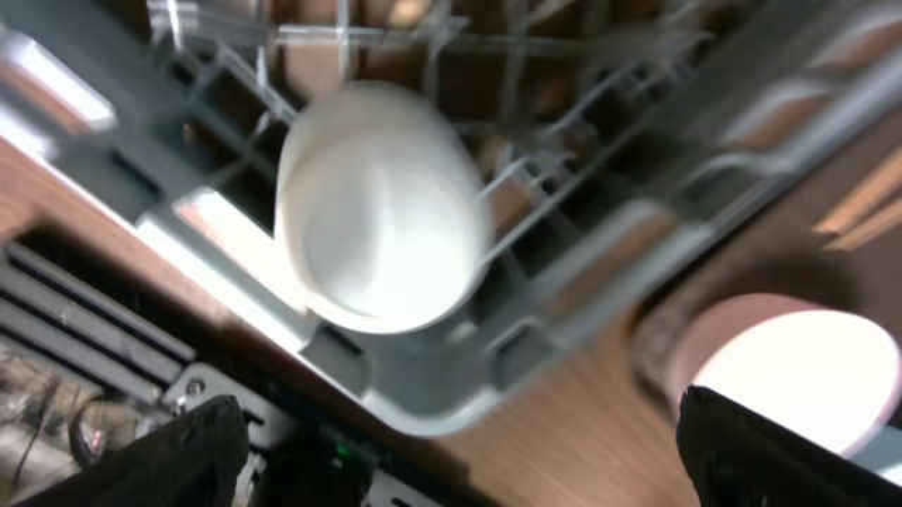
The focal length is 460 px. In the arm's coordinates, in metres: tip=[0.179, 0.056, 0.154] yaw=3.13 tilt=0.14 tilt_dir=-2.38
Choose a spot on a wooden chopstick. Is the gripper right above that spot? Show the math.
Wooden chopstick: pixel (878, 185)
Going straight down, the gripper lands at: (437, 327)
Gap right in the image ~ 0.266 m
Gap up in the image ~ 0.014 m
Image right, in the arm's axes = (cos(yaw), sin(yaw)) = (cos(3.13), sin(3.13)) = (-1.000, 0.012)
Image up, in the arm's axes = (-sin(yaw), cos(yaw)) = (-0.012, -1.000)
Move = gap right * image right + gap up * image up = 0.266 * (-1.000, 0.012) + 0.014 * (-0.012, -1.000) = (-0.266, -0.011) m
Goal = tip + move = (0.179, 0.056) + (-0.266, -0.011) = (-0.087, 0.045) m
Length of the move = sqrt((-0.266)**2 + (-0.011)**2) = 0.266 m
Lined up (within 0.02 m)? 0.266 >= 0.02, so no
